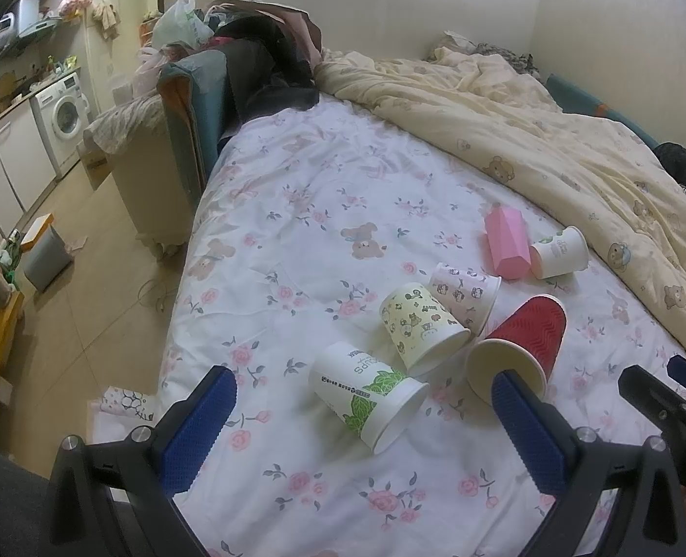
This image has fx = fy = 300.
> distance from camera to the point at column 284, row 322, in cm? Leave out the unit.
31
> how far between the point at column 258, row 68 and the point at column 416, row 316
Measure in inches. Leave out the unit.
34
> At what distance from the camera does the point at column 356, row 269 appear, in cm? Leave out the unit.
36
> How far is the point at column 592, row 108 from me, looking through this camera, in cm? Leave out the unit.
81
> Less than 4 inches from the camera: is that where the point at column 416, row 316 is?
No.
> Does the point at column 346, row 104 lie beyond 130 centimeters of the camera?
No.
